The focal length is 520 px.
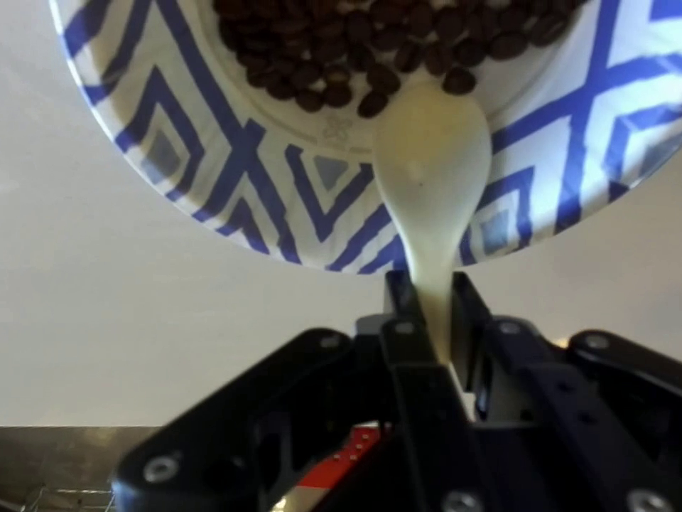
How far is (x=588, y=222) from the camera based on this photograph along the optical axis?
0.206 meters

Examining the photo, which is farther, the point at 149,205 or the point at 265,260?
the point at 265,260

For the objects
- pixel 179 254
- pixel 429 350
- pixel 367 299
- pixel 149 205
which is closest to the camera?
pixel 429 350

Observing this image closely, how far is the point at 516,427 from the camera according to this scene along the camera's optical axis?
0.096 meters

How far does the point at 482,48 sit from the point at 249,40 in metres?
0.067

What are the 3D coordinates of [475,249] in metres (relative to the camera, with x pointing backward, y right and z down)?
(-0.172, 0.044, -0.002)

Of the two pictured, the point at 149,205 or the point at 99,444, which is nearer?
the point at 149,205

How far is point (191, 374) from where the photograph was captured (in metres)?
0.328

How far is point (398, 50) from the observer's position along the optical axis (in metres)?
0.154

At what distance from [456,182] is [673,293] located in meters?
0.147

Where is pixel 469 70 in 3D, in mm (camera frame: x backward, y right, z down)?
(-158, 39, -56)

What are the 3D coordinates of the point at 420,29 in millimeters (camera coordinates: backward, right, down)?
(-150, 23, -65)

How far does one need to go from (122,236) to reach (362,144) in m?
0.116

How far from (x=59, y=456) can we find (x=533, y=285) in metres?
2.940

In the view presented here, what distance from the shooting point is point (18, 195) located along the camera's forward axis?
0.205 m

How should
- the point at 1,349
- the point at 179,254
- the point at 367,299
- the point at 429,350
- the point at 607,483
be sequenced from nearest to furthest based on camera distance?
the point at 607,483 → the point at 429,350 → the point at 179,254 → the point at 367,299 → the point at 1,349

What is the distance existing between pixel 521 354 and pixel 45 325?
266mm

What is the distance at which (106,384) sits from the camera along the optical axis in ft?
1.130

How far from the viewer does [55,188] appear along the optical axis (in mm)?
201

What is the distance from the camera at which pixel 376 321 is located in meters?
0.141

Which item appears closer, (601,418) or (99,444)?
(601,418)

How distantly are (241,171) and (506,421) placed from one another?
0.336 feet

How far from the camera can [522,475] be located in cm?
8.4
